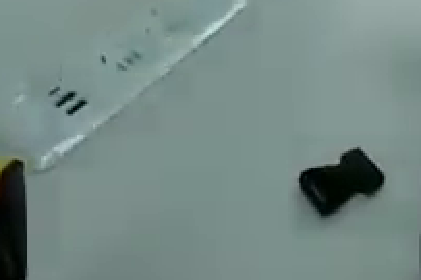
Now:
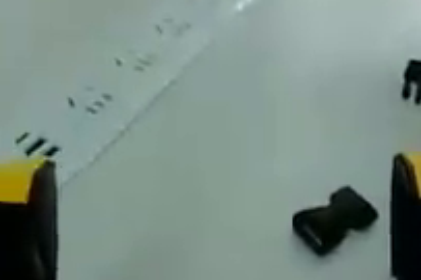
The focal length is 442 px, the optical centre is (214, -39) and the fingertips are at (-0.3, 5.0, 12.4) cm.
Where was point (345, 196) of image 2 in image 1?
[355, 158]
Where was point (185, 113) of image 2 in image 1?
[210, 71]
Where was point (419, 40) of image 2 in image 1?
out of view
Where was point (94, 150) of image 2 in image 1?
[119, 104]
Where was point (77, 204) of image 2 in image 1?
[96, 160]
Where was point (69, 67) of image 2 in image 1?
[104, 28]
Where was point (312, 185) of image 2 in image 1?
[326, 147]
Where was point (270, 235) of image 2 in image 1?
[279, 193]
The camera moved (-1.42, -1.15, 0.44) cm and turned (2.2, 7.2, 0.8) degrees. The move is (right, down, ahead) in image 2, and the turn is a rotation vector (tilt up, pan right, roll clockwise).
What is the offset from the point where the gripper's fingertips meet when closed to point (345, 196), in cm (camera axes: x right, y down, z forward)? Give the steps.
In image 1: (355, 158)
Lens distortion: large, but it mostly cancels out here
Without the rotation = (355, 158) rotated by (-2.2, -7.2, -0.8) degrees = (301, 170)
Shift in x = 301 - 345 = -44 px
Pixels from centre = 301 - 214 = 87 px
Depth = (focal length * move right - pixels from centre * move ahead) / shift = (442 * (-1.42) - 87 * 0.44) / (-44) = (-627.64 - 38.28) / (-44) = -665.92 / (-44) = 15.1 cm
Right of the camera ~ 5.2 cm
Down from the camera ~ 9.3 cm
Offset = (right, down, depth) - fingertips = (5.2, 9.3, 15.1) - (-0.3, 5.0, 12.4) = (5.5, 4.3, 2.7) cm
Between the fingers? no
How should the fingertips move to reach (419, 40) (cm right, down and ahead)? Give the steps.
In image 1: out of view, so can't triangulate
Depth by eye ~ 26.3 cm
Right of the camera ~ 13.5 cm
Down from the camera ~ 5.2 cm
Offset = (right, down, depth) - fingertips = (13.5, 5.2, 26.3) - (-0.3, 5.0, 12.4) = (13.8, 0.2, 13.9) cm
Between the fingers? no
